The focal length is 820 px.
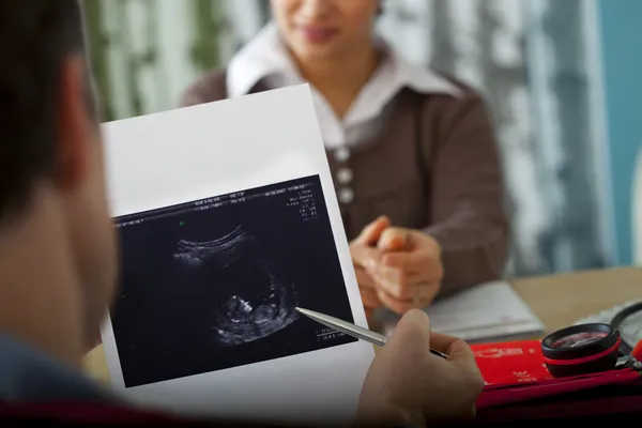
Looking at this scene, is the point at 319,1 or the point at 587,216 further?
the point at 587,216

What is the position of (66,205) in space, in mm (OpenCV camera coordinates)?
(-113, -4, 365)

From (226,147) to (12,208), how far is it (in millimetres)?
382

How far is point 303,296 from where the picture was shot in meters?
0.70

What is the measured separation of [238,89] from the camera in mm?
1434

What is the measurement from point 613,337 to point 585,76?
65.8 inches

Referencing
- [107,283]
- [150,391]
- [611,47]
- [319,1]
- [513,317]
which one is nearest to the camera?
[107,283]

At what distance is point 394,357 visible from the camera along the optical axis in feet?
1.69

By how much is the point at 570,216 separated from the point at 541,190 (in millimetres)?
108

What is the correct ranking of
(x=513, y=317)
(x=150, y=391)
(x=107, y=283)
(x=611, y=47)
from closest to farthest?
(x=107, y=283) → (x=150, y=391) → (x=513, y=317) → (x=611, y=47)

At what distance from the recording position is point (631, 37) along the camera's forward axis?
6.78 feet

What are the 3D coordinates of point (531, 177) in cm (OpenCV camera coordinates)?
(57, -10, 223)

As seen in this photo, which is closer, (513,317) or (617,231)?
(513,317)

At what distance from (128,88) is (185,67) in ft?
0.52

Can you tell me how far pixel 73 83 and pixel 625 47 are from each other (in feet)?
6.47

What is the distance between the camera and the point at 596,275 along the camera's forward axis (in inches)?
44.7

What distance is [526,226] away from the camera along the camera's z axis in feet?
7.36

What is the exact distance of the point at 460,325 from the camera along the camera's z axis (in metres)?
0.96

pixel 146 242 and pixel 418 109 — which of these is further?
pixel 418 109

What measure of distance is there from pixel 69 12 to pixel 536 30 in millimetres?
1973

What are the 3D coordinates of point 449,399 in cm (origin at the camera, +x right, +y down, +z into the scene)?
(8, 12, 52)

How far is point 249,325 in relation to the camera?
689mm

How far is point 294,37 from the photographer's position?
1.44 metres
